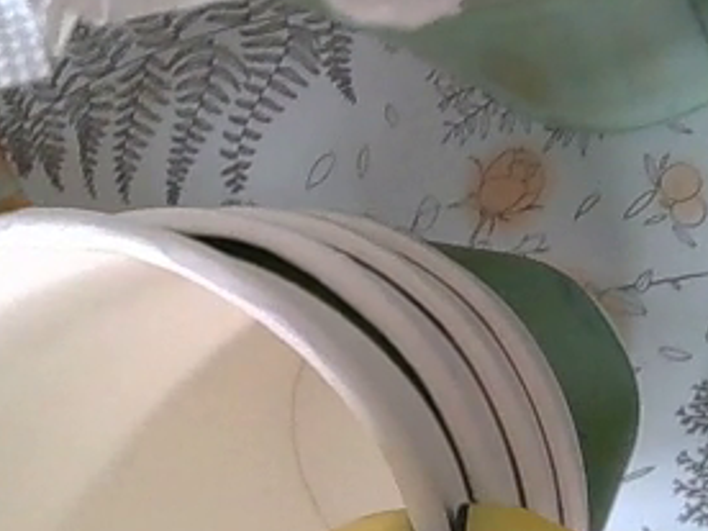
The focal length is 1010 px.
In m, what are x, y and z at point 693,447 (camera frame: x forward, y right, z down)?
(0.249, 0.085, 0.046)

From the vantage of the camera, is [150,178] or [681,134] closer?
[681,134]

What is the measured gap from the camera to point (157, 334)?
0.478 ft

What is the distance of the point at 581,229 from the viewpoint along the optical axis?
0.26 m

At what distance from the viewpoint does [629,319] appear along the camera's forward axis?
0.836ft

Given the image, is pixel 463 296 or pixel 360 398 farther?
pixel 463 296

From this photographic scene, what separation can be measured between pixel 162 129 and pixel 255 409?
0.551 ft

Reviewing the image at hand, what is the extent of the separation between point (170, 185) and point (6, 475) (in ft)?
0.58

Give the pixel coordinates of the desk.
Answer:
[681, 209]

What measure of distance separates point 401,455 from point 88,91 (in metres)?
0.26

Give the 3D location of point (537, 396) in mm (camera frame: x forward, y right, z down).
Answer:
(118, 22, 15)

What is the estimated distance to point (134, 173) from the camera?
31.6 cm

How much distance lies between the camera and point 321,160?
0.29m

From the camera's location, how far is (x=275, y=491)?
166 mm

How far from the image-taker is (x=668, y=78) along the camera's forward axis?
195mm

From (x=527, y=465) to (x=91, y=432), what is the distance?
69 mm

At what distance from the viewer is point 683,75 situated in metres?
0.20

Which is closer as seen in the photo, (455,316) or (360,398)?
(360,398)
